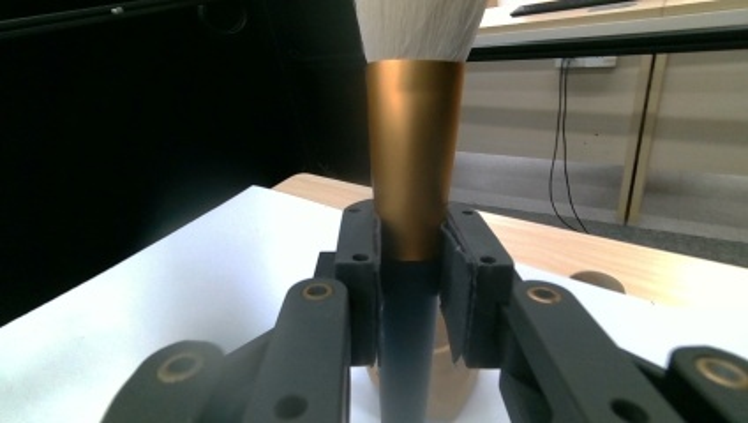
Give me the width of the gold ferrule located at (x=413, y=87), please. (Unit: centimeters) approximately 1.7 cm
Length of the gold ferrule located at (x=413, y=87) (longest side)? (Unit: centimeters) approximately 4.1 cm
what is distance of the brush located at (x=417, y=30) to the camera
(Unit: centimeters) approximately 7.0 cm
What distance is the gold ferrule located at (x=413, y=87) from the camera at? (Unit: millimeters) approximately 71 mm
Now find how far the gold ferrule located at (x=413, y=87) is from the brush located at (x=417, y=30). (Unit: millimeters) approximately 10 mm
